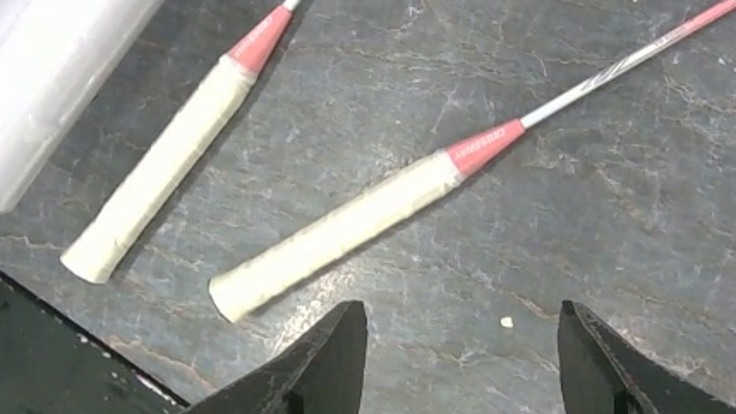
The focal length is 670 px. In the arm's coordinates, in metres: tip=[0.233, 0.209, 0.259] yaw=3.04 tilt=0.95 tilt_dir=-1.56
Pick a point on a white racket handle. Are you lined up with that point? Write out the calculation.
White racket handle: at (93, 256)
Where the gripper would land if lowered vertically: (530, 292)
Offset right in the picture: about -0.266 m
Offset up in the picture: about 0.022 m
Picture right, in the arm's axes = (cos(yaw), sin(yaw)) = (cos(3.04), sin(3.04)) = (-0.995, 0.101)
Picture up, in the arm's axes = (-sin(yaw), cos(yaw)) = (-0.101, -0.995)
Move = offset right * picture right + offset up * picture up = -0.266 * (-0.995, 0.101) + 0.022 * (-0.101, -0.995) = (0.262, -0.049) m
New position = tip + move = (0.233, 0.209) + (0.262, -0.049) = (0.495, 0.160) m
Distance to move = sqrt(0.262^2 + (-0.049)^2) = 0.267 m
Lined up (within 0.02 m)? 0.267 >= 0.02, so no
